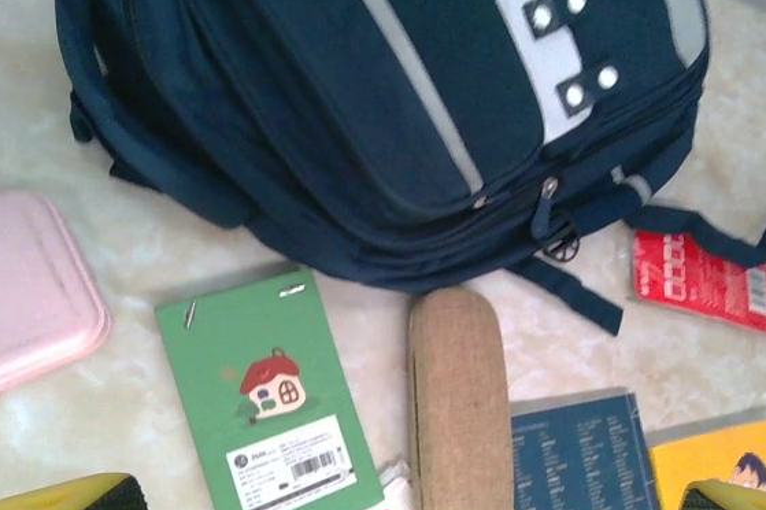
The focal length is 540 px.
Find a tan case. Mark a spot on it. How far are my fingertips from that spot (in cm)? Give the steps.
Where the fingertips would meet: pixel (410, 504), depth: about 9.4 cm
Tan case: pixel (456, 413), depth: about 32.2 cm
Ahead = object depth - fingertip depth = 32.2 - 9.4 = 22.8 cm
Right of the fingertips: about 3.0 cm
Down from the fingertips: about 2.9 cm
Straight-line distance = sqrt(ahead^2 + right^2 + down^2) = sqrt(22.8^2 + 3.0^2 + 2.9^2) = 23.2 cm
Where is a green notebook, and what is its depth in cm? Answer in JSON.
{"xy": [265, 413], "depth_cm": 30.3}
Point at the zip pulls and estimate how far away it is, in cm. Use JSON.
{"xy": [546, 207], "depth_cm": 37.7}
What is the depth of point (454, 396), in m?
0.324
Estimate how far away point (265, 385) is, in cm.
30.6
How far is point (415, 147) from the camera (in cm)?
31.1
